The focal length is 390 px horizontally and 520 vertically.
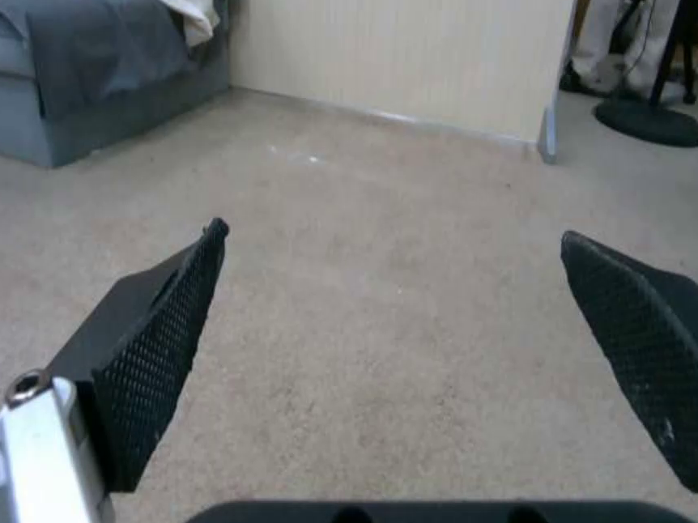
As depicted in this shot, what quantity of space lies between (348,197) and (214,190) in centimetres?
30.7

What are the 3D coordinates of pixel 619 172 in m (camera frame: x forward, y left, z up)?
(1.137, -0.814, 0.200)

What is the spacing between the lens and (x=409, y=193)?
3.110 ft

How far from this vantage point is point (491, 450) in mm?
441

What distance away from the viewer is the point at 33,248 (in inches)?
28.15

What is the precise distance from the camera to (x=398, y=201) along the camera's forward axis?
3.007 feet

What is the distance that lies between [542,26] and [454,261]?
2.329 ft

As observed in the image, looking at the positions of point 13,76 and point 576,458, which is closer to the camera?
point 576,458

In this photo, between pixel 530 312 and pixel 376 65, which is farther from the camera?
pixel 376 65

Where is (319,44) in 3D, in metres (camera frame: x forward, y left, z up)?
(1.316, 0.098, 0.548)

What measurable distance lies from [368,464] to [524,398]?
0.222 metres

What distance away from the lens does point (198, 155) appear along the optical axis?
1.044 meters

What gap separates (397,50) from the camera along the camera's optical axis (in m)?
1.245

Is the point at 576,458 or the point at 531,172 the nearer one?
the point at 576,458

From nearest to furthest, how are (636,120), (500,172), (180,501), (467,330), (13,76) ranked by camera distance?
1. (180,501)
2. (467,330)
3. (13,76)
4. (500,172)
5. (636,120)

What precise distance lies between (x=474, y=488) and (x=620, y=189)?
3.116 ft

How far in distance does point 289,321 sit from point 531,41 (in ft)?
3.215

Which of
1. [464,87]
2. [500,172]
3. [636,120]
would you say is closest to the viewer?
[500,172]

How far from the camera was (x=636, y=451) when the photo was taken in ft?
1.480

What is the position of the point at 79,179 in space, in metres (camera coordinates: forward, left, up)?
(0.914, 0.613, 0.141)

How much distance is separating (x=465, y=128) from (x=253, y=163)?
2.264 ft

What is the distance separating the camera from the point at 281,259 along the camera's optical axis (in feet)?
2.392

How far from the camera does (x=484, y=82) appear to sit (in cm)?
119.7
